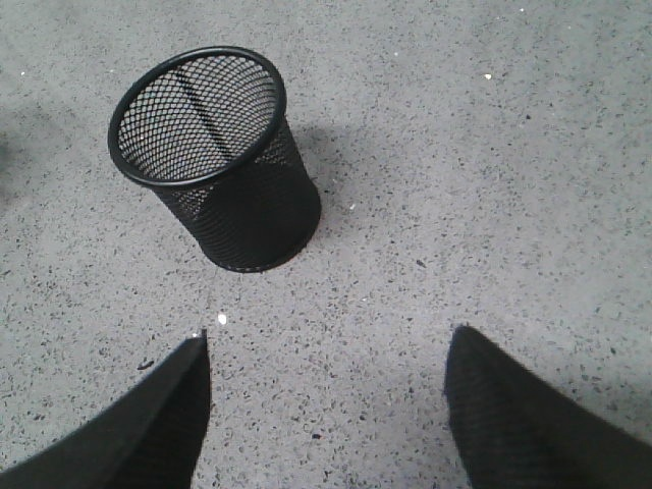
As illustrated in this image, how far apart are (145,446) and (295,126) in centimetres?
29.7

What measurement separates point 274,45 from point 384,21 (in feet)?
0.293

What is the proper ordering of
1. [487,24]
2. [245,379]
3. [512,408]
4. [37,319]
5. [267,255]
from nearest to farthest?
[512,408] → [245,379] → [267,255] → [37,319] → [487,24]

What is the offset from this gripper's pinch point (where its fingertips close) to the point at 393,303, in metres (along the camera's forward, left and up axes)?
(0.153, -0.034, -0.006)

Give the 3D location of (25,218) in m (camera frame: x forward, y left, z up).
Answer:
(0.359, 0.217, 0.011)

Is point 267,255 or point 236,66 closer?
point 236,66

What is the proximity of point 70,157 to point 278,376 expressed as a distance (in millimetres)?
248

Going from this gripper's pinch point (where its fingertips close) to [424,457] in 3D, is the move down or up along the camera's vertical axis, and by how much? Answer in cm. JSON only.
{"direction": "down", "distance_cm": 7.0}

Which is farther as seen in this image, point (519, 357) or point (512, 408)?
point (519, 357)

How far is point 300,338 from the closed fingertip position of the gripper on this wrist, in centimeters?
15.7

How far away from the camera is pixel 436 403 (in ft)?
0.788

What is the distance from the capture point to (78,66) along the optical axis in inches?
17.44

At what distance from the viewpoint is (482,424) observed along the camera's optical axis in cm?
9.4

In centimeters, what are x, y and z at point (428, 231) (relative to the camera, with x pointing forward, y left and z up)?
(28.8, -5.7, 0.1)

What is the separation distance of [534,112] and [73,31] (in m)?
0.419

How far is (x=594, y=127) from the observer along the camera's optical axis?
0.301 meters

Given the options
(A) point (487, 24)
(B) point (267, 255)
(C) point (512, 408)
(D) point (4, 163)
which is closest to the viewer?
(C) point (512, 408)

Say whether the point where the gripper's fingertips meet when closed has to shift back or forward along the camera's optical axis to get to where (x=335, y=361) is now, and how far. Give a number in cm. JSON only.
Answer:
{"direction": "forward", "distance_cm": 14.3}

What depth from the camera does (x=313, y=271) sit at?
29.0 centimetres

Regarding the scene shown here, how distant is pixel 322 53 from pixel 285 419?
27.0cm

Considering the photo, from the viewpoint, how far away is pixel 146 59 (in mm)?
429

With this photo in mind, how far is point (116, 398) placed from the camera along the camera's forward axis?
0.274 m

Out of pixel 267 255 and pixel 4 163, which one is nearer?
pixel 267 255

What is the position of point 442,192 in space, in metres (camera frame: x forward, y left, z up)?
(0.300, -0.068, 0.025)

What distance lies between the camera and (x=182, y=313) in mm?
294

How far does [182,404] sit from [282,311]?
0.623 feet

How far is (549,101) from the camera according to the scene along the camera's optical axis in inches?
12.52
